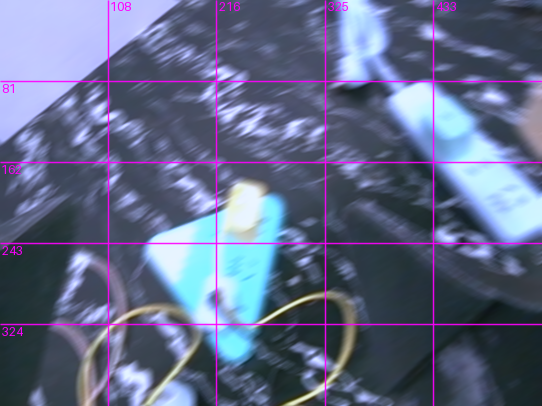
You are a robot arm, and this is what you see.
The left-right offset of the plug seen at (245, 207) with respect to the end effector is 2.7cm right.
